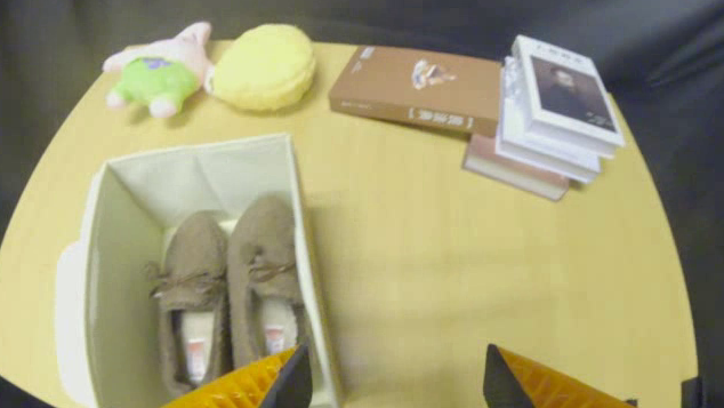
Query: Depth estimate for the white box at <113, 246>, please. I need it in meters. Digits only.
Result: 0.308
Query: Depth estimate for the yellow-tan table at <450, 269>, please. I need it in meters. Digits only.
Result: 0.450
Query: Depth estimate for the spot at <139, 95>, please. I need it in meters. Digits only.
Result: 0.508
